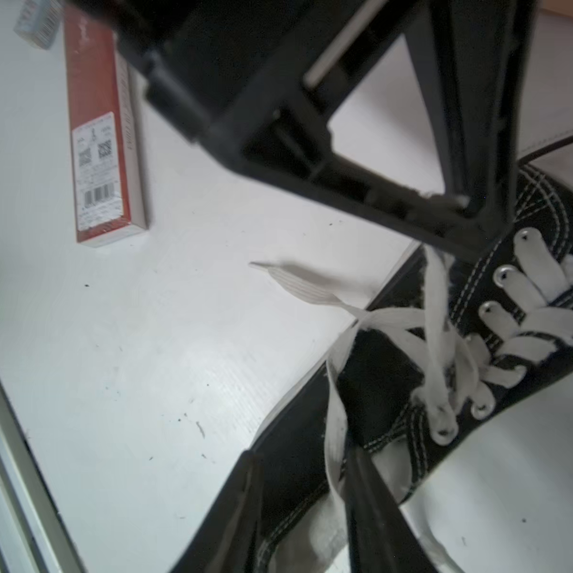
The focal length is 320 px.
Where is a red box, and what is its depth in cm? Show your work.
Position in the image: (105, 150)
Edge pixels: (70, 126), (133, 119)
Span in pixels = √((133 − 70)² + (126 − 119)²) = 63 px
Physical span ≈ 4.9 cm
Distance = focal length × physical span ÷ span in pixels = 320 × 4.9 ÷ 63 = 24.9 cm
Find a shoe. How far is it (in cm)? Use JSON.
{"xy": [464, 337], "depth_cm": 14.2}
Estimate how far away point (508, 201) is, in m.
0.090
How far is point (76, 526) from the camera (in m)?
0.214
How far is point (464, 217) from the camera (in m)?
0.086
